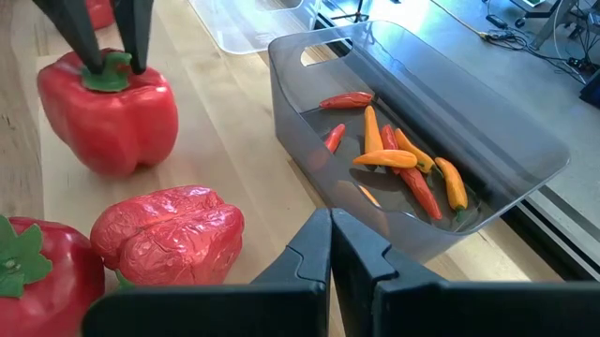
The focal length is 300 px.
Of the bin @ 441,140 and the point at 123,284, which lies nearer to the camera? point at 123,284
Which one is closer to the lens, the point at 447,275 or the point at 463,167, in this image? point at 447,275
is the point at 537,49 nearer to camera compared to the point at 408,223
(Y/N) N
How far from the camera would you say the point at 129,298 is? Measure in inches. Digits only. 1.3
Taking depth into account, what's the distance between the bin @ 441,140 and the point at 447,275? Measure in inches. Digits only. 5.0
